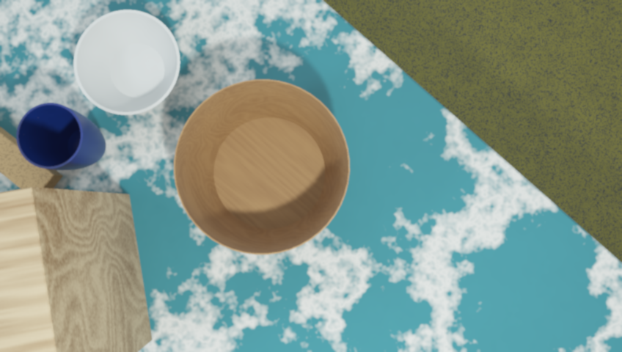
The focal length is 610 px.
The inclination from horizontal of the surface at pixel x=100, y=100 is 64 degrees.
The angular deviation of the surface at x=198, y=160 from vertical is 14 degrees.
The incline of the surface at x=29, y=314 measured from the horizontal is 0 degrees.
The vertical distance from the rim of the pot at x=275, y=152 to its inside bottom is 8.6 cm.
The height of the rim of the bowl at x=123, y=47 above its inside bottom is 3.3 cm.
